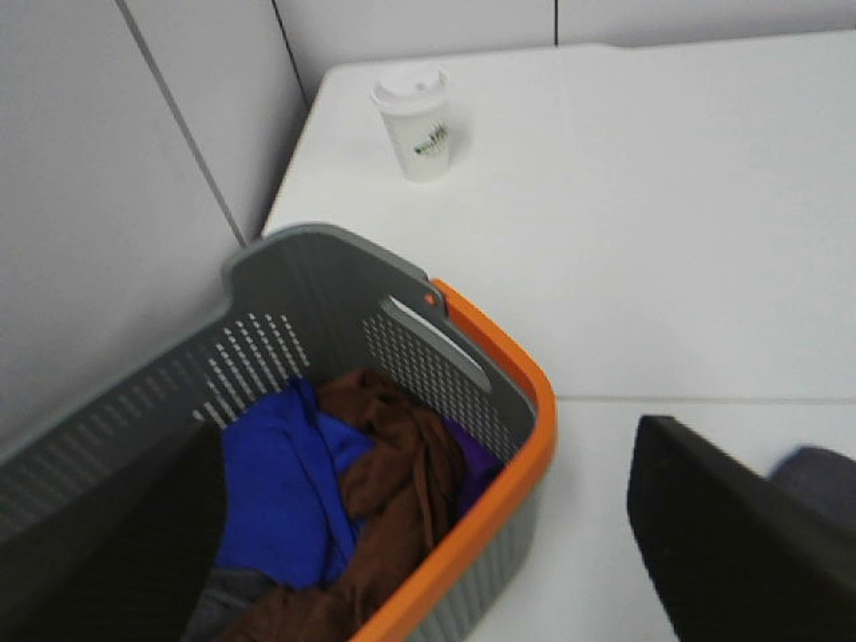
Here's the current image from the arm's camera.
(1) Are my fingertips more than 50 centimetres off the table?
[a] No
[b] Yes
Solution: a
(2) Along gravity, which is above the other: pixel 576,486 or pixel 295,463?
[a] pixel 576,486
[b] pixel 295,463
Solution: b
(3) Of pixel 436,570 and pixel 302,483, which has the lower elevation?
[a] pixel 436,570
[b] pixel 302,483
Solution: b
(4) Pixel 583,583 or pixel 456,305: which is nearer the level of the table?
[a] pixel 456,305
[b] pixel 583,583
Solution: b
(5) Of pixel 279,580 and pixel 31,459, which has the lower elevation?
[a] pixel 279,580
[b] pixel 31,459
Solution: a
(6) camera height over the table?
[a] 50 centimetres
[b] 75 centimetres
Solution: a
